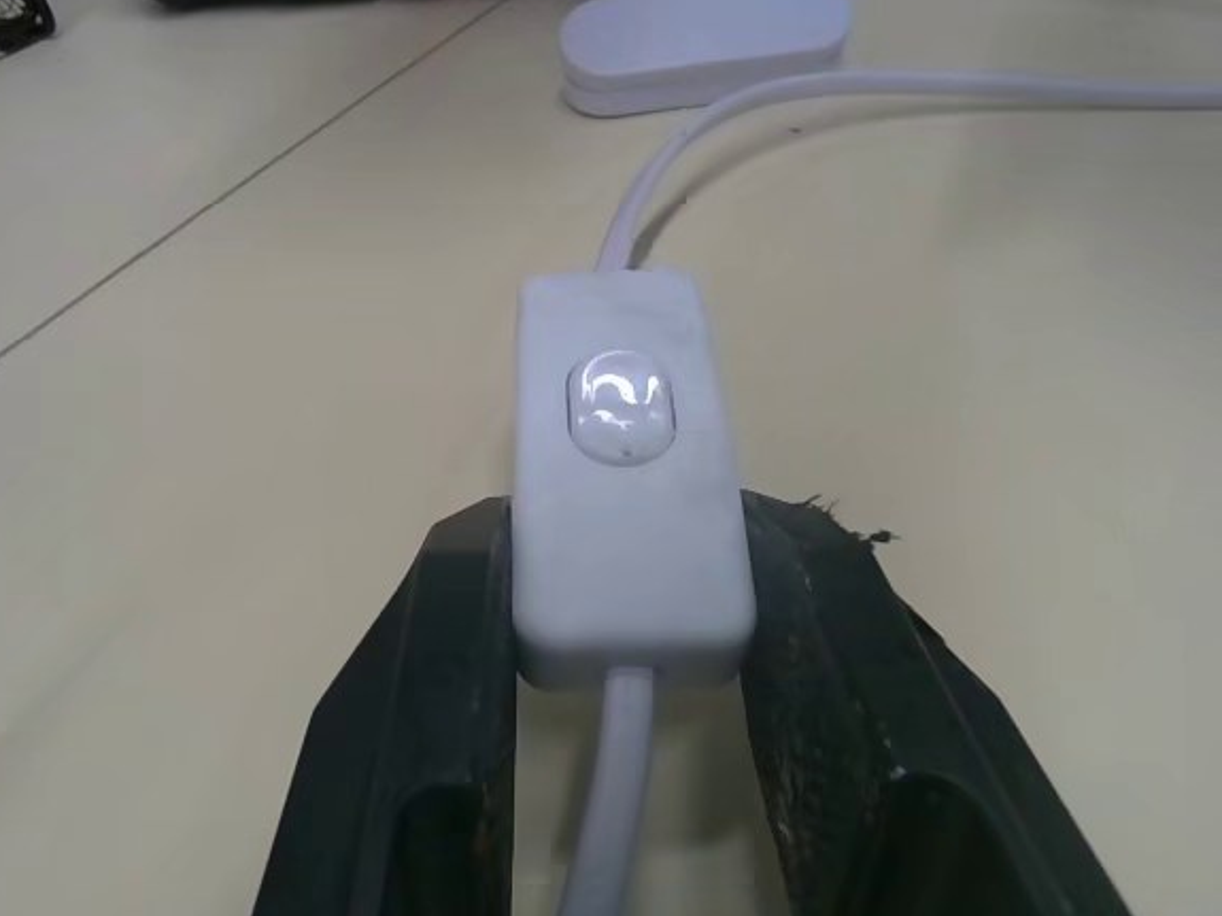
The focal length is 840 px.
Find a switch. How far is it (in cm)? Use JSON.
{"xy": [617, 453], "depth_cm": 8.5}
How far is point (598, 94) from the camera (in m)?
0.211
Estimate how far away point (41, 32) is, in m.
0.302
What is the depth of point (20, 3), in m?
0.295
